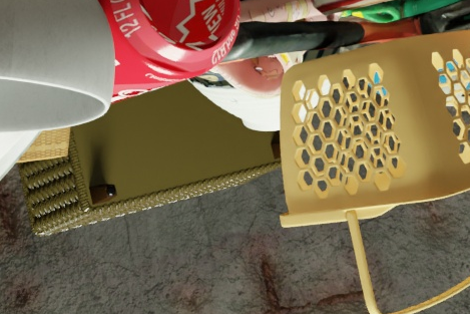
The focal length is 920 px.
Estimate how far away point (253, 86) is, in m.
0.903
